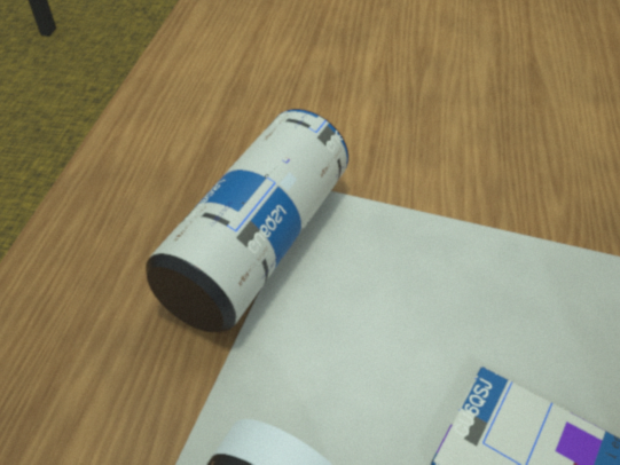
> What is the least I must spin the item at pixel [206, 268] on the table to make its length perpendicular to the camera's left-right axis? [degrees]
~28°
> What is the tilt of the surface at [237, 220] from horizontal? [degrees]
~20°
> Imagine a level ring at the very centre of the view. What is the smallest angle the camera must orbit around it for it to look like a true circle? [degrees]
~42°
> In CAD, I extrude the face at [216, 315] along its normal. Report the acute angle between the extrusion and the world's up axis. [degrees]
~90°
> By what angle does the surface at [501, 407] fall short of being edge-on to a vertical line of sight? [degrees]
~90°
